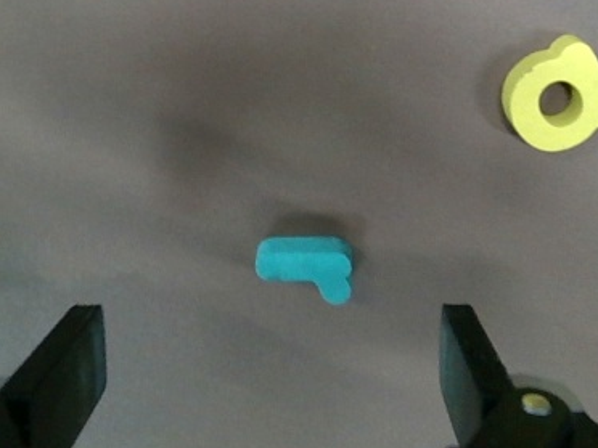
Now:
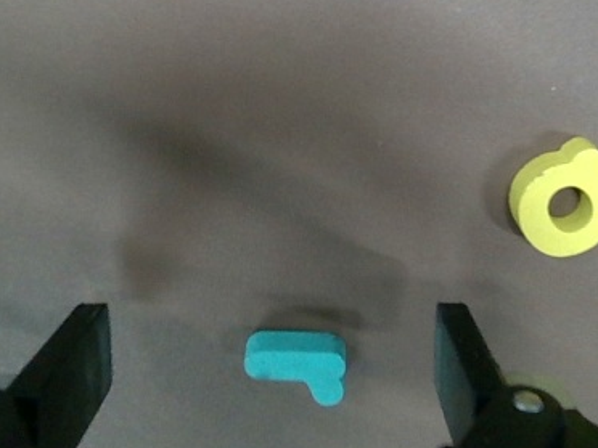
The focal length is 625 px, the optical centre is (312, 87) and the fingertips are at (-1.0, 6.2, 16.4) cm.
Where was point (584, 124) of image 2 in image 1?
[572, 21]
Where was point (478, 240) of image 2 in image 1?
[472, 146]
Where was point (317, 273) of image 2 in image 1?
[321, 179]
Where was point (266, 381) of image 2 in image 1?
[276, 282]
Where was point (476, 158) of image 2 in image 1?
[468, 61]
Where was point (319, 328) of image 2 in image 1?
[325, 233]
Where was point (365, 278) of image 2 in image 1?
[367, 183]
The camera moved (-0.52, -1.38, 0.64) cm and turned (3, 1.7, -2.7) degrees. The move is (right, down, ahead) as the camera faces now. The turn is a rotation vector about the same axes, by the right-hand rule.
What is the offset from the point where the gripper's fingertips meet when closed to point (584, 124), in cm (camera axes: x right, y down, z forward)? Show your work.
Match in image 1: (572, 21)
Lens distortion: small
Corrected for the turn = (572, 21) rotated by (-3, -1.7, 2.7) degrees = (552, 66)
Disparity in y = 66 − 124 = -58 px
Pixels from centre = 66 − 87 = -21 px
Depth = (focal length × move down − pixels from centre × move ahead) ÷ disparity = (625 × (-1.38) − (-21) × 0.64) ÷ (-58) = (-862.5 − (-13.44)) ÷ (-58) = -849.06 ÷ (-58) = 14.6 cm
Right of the camera = (x − centre x) × depth ÷ focal length = (584 − 312) × 14.6 ÷ 625 = 6.4 cm
Down from the camera = (y − centre y) × depth ÷ focal length = (124 − 87) × 14.6 ÷ 625 = 0.9 cm
Offset = (right, down, depth) − fingertips = (6.4, 0.9, 14.6) − (-1.0, 6.2, 16.4) = (7.4, -5.3, -1.8) cm
Would closing now pinch that exact spot? no
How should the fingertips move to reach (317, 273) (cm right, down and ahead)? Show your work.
Match in image 1: (321, 179)
Lens distortion: small
Corrected for the turn = (321, 179) rotated by (-3, -1.7, 2.7) degrees = (297, 213)
Disparity in y = 213 − 273 = -60 px
Pixels from centre = 213 − 87 = 126 px
Depth = (focal length × move down − pixels from centre × move ahead) ÷ disparity = (625 × (-1.38) − 126 × 0.64) ÷ (-60) = (-862.5 − 80.64) ÷ (-60) = -943.14 ÷ (-60) = 15.7 cm
Right of the camera = (x − centre x) × depth ÷ focal length = (317 − 312) × 15.7 ÷ 625 = 0.1 cm
Down from the camera = (y − centre y) × depth ÷ focal length = (273 − 87) × 15.7 ÷ 625 = 4.7 cm
Offset = (right, down, depth) − fingertips = (0.1, 4.7, 15.7) − (-1.0, 6.2, 16.4) = (1.1, -1.5, -0.7) cm
Would closing now pinch that exact spot? maybe
